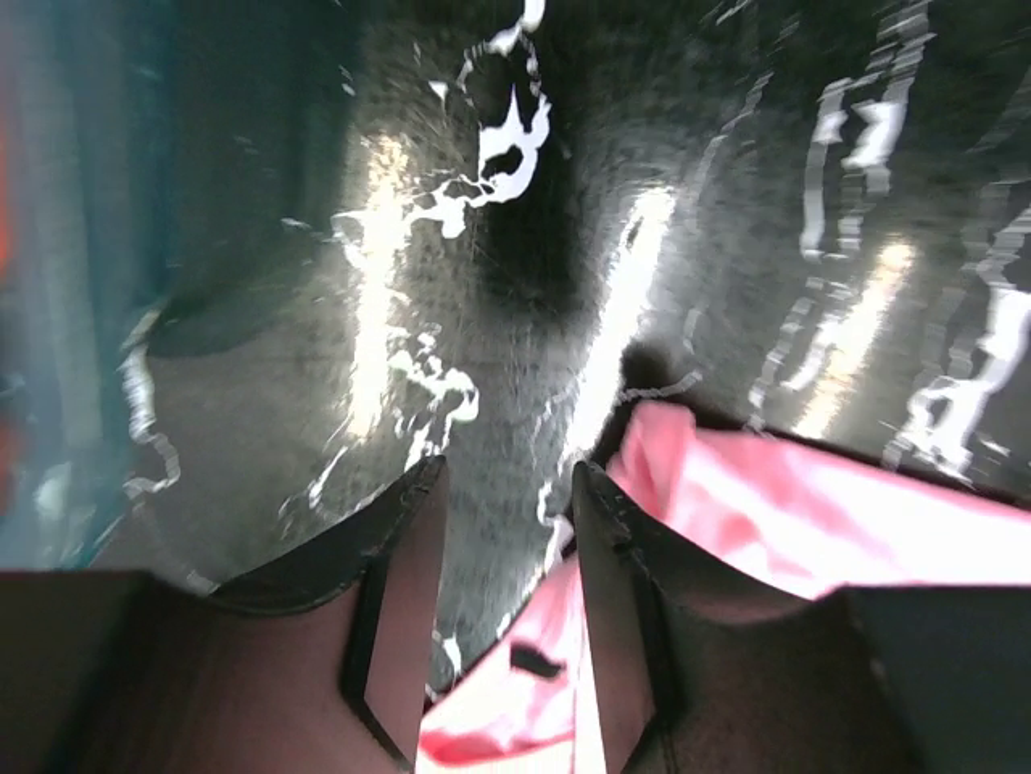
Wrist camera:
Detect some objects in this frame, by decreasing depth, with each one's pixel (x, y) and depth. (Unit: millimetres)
1. pink cloth: [799, 520], 197 mm
2. clear blue plastic container: [86, 87], 152 mm

